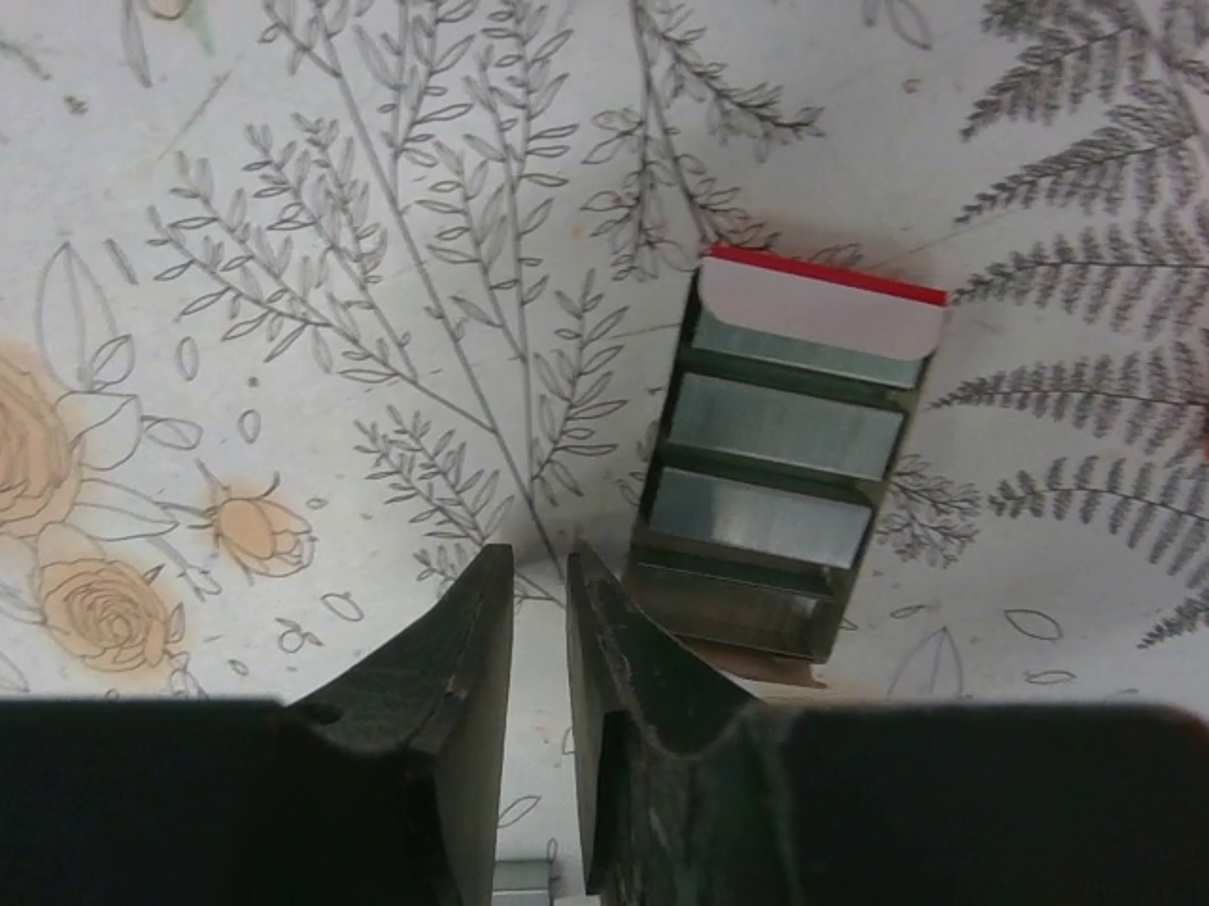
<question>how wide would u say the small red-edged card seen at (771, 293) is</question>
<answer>about 0.011 m</answer>
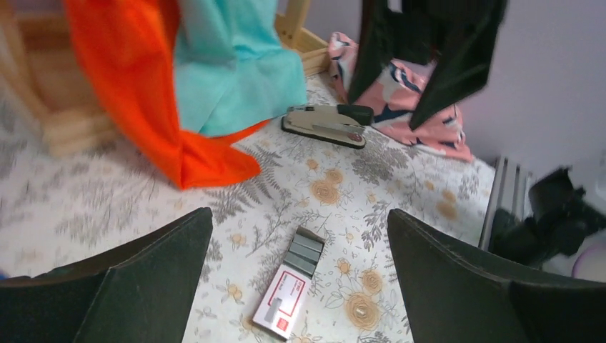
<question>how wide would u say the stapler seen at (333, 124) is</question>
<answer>about 0.060 m</answer>
